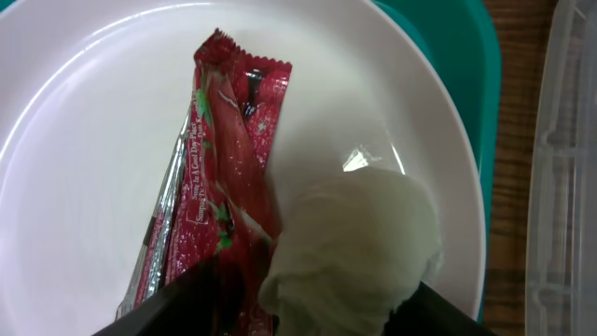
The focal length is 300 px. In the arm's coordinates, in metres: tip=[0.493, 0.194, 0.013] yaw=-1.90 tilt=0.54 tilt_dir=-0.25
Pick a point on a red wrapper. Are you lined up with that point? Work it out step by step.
Red wrapper: pixel (225, 224)
Going straight down, the gripper lands at: (295, 278)
Offset right in the image ~ -0.021 m
Offset up in the image ~ 0.017 m
Image right, in the arm's axes = (cos(yaw), sin(yaw)) = (cos(-1.90), sin(-1.90)) = (-0.323, -0.946)
Image up, in the arm's axes = (-sin(yaw), cos(yaw)) = (0.946, -0.323)
Move = offset right * image right + offset up * image up = -0.021 * (-0.323, -0.946) + 0.017 * (0.946, -0.323) = (0.023, 0.014) m
Goal = tip + move = (0.493, 0.194) + (0.023, 0.014) = (0.516, 0.208) m
Distance to move = sqrt(0.023**2 + 0.014**2) = 0.027 m
Lined up (within 0.02 m)? 0.027 >= 0.02, so no
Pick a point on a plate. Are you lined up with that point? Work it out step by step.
Plate: pixel (96, 63)
Going straight down, the gripper lands at: (295, 278)
Offset right in the image ~ -0.076 m
Offset up in the image ~ 0.074 m
Image right, in the arm's axes = (cos(yaw), sin(yaw)) = (cos(-1.90), sin(-1.90)) = (-0.323, -0.946)
Image up, in the arm's axes = (-sin(yaw), cos(yaw)) = (0.946, -0.323)
Move = offset right * image right + offset up * image up = -0.076 * (-0.323, -0.946) + 0.074 * (0.946, -0.323) = (0.095, 0.048) m
Goal = tip + move = (0.493, 0.194) + (0.095, 0.048) = (0.588, 0.242) m
Distance to move = sqrt(0.095**2 + 0.048**2) = 0.106 m
Lined up (within 0.02 m)? 0.106 >= 0.02, so no
